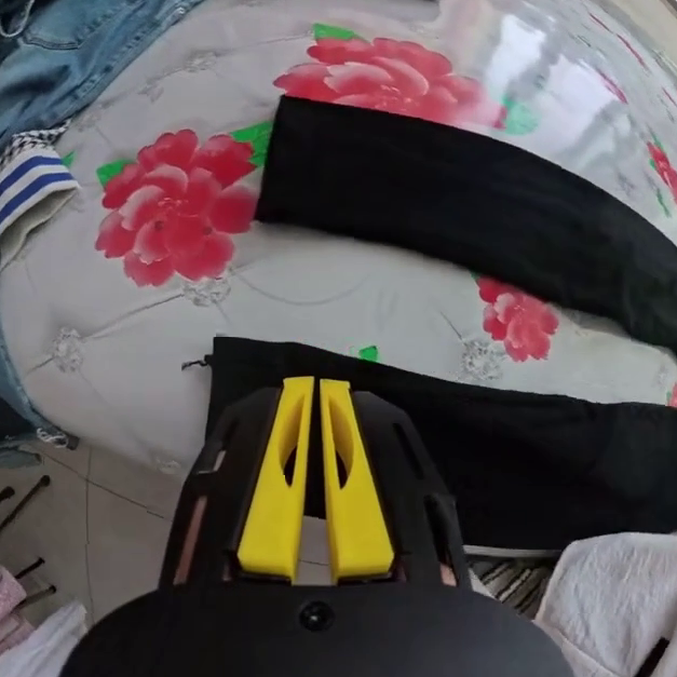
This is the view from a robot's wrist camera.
Q1. Along the viewing direction, how far away is the surface at (498,256)? Use a full sentence.
A1. Relative to the camera, the surface at (498,256) sits at a depth of 8.7 inches.

Q2. How far into the scene is the surface at (141,200), counting from the camera? Use a full sentence.
A2. The surface at (141,200) is at a depth of 7.8 inches.

Q3. Which one is deeper in the image, the surface at (112,591) or the surface at (367,204)? Use a full sentence.
A3. Comparing the surface at (367,204) with the surface at (112,591), the object at greater depth is the surface at (112,591).

Q4. Not the pixel distance, the real one: how far is the surface at (141,200) from the surface at (498,256)? Use a full sentence.
A4. The straight-line distance between the surface at (141,200) and the surface at (498,256) is 11.1 inches.

